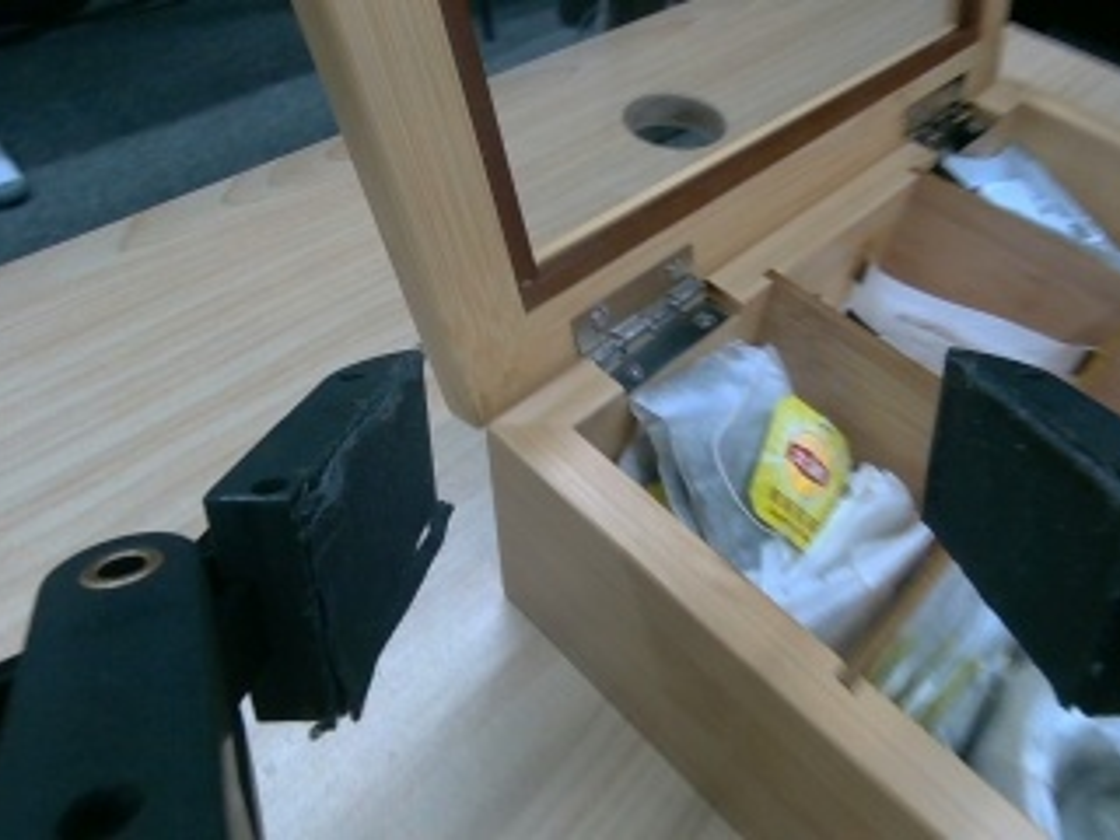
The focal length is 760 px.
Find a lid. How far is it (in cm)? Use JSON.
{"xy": [631, 152], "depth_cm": 34.6}
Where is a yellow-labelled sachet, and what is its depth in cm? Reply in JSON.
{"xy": [803, 470], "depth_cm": 17.4}
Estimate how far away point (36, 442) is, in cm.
22.4
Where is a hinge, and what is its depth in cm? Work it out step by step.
Location: (649, 323)
Edges: (626, 289), (673, 359)
Span in the image = √((673 − 626)² + (359 − 289)²) = 84 px
True span ≈ 1.9 cm
Depth = focal length × true span / span in the image = 760 × 1.9 / 84 = 17.2 cm
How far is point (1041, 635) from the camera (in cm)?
8.4
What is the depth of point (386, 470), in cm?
8.7
